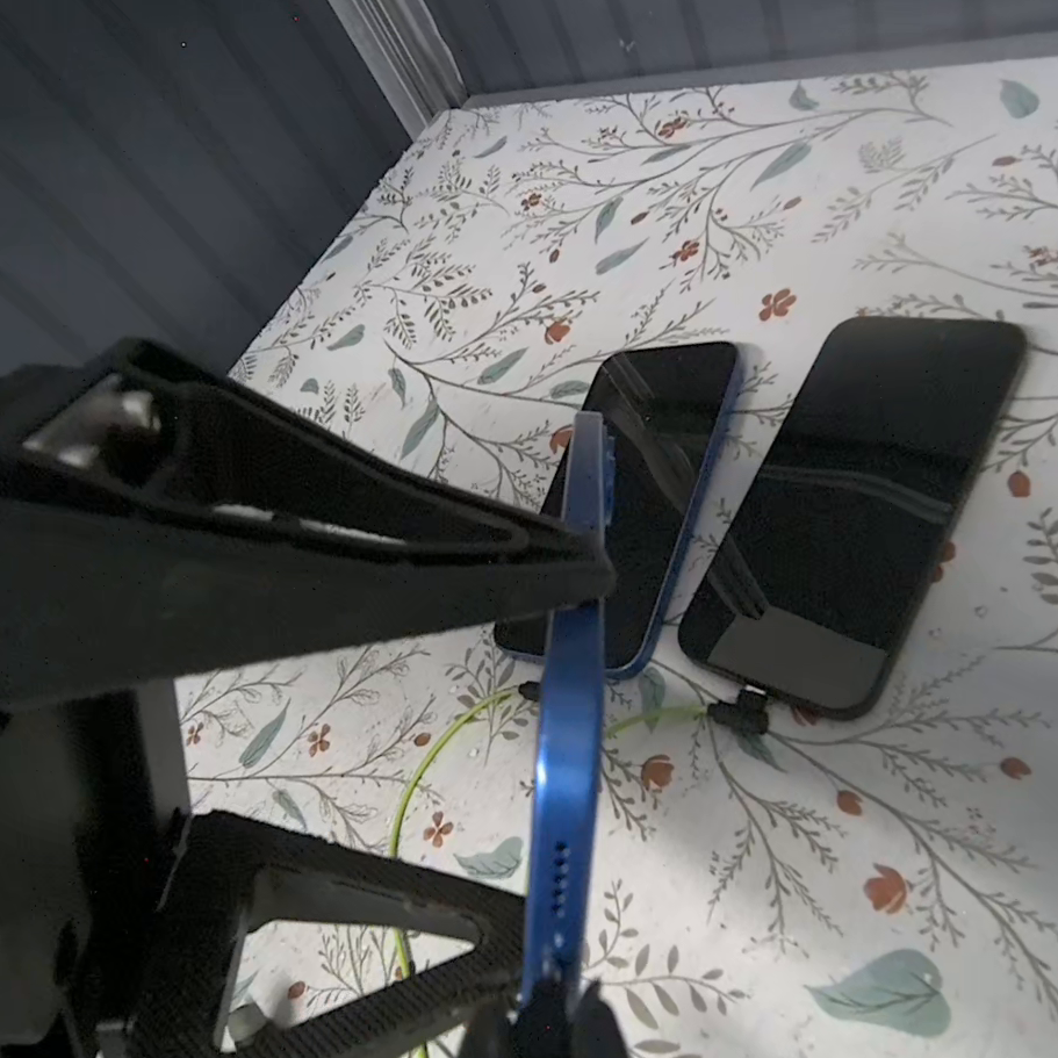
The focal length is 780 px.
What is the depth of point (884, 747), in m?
0.233
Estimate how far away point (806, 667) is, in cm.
25.0
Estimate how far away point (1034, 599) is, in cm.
23.2
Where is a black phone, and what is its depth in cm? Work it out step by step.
Pixel: (823, 567)
Opposite edges: (765, 691), (935, 320)
Apparent span = √((935 - 765)² + (691 - 320)²) = 408 px
Physical span ≈ 14.8 cm
Distance = focal length × physical span / apparent span = 780 × 14.8 / 408 = 28.3 cm
